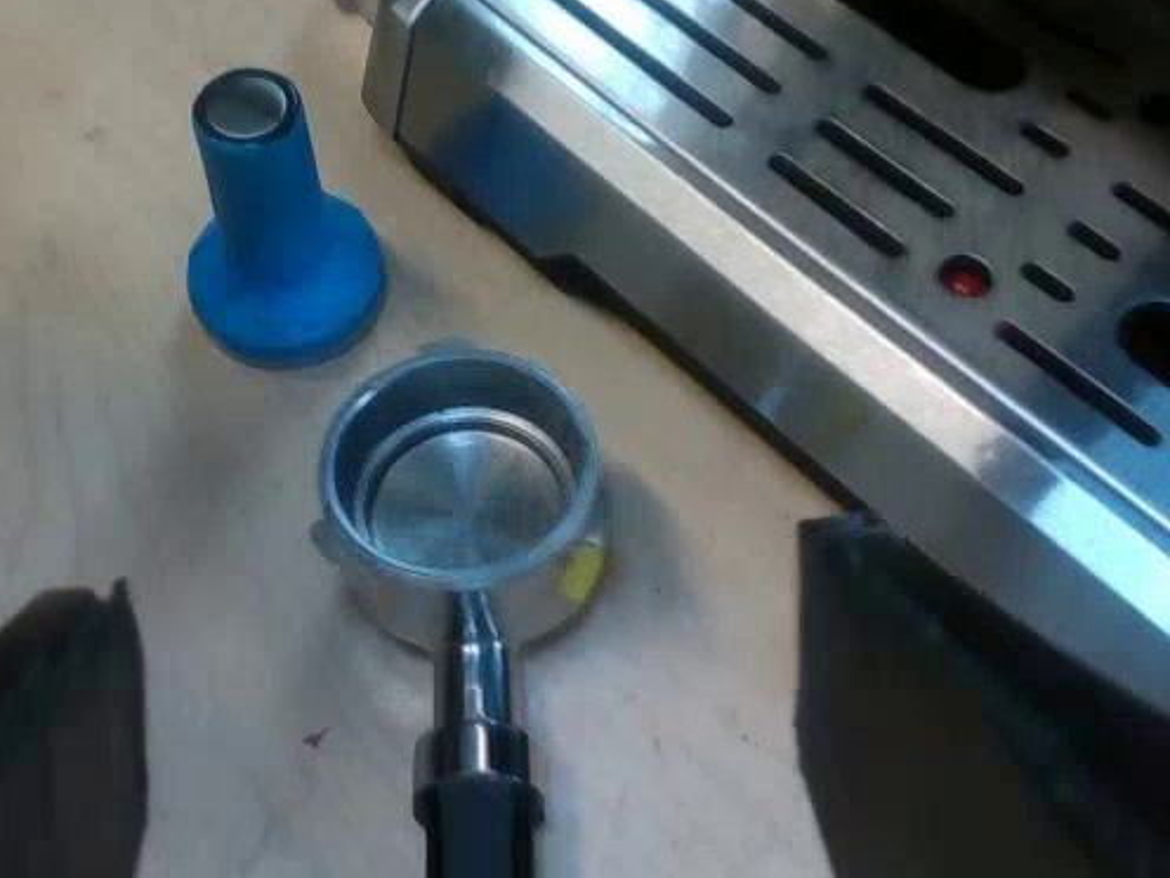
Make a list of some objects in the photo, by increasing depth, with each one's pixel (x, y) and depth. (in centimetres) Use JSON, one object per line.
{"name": "black plastic part", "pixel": [477, 827], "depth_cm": 27.2}
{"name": "metal portafilter", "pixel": [463, 513], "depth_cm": 31.4}
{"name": "blue coffee tamper", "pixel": [286, 270], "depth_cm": 34.9}

